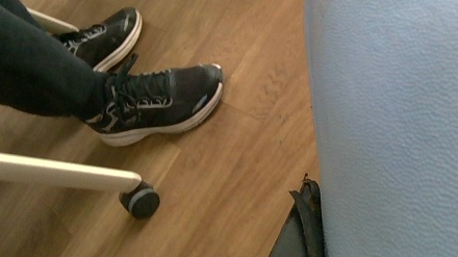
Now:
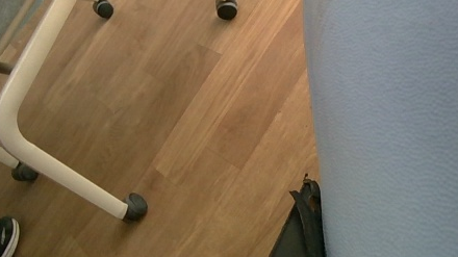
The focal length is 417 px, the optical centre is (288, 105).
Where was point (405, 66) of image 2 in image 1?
moved
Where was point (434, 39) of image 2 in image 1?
moved
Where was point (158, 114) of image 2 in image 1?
hidden
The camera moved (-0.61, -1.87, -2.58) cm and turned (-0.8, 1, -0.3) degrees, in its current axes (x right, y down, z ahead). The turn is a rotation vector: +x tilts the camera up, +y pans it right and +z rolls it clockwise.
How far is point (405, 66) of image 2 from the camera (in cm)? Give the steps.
Same point in image 1: it moved, so can't triangulate
Depth by eye ≈ 6.3 cm
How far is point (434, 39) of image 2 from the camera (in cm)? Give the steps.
Same point in image 1: it moved, so can't triangulate
Depth by eye ≈ 6.1 cm
